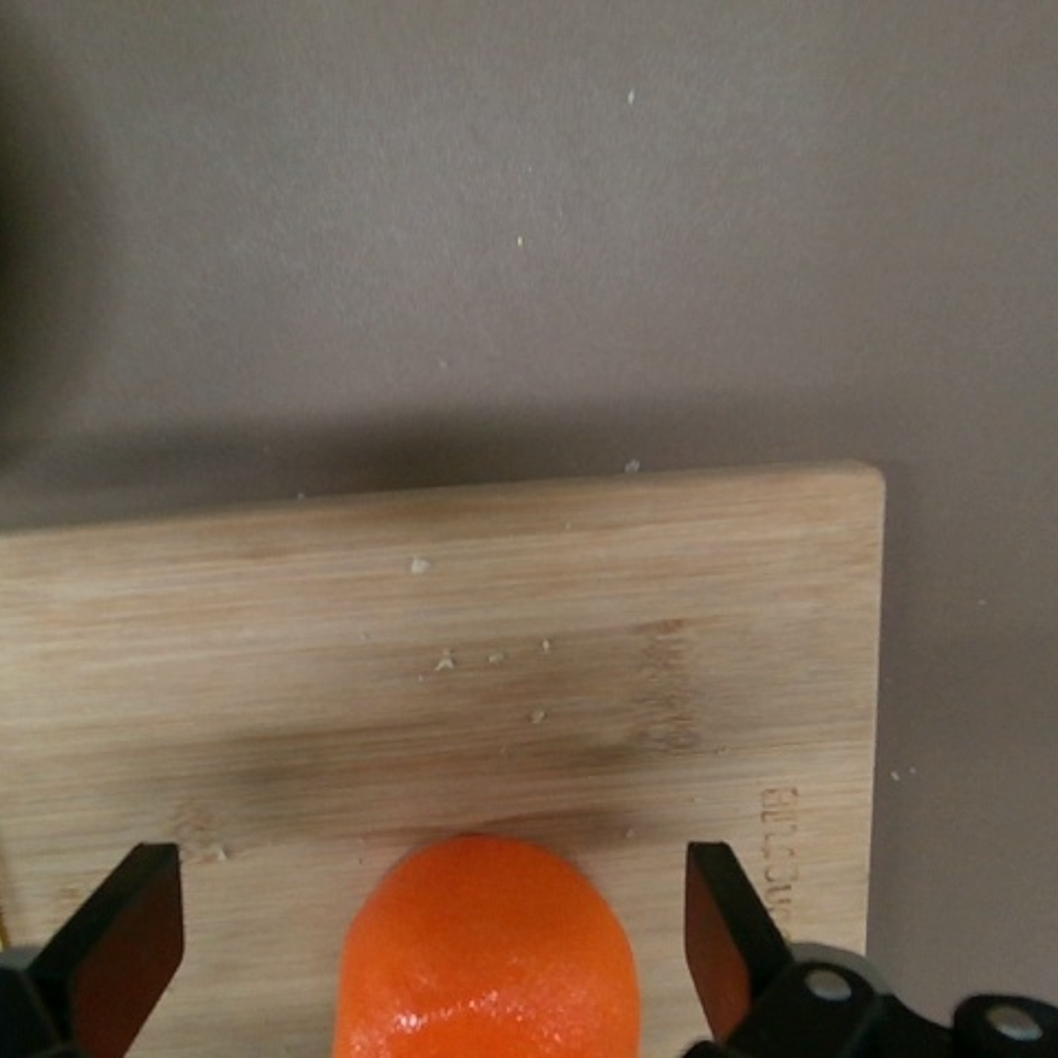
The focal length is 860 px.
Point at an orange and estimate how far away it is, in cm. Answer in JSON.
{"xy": [486, 948], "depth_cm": 18.3}
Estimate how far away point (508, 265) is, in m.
0.206
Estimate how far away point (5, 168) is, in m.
0.193
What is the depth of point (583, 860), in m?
0.226
